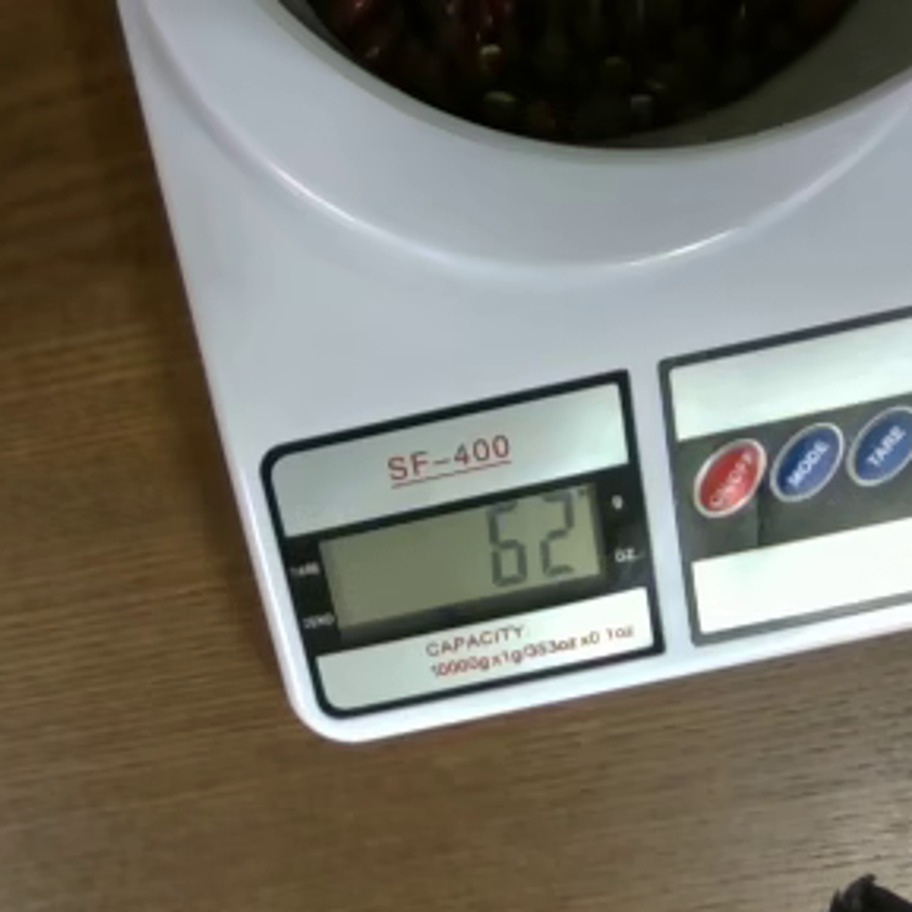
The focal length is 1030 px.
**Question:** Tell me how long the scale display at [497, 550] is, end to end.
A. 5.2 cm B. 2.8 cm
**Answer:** A

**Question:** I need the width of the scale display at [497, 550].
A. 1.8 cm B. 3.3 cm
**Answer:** A

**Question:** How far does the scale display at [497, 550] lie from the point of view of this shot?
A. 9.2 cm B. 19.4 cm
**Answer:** B

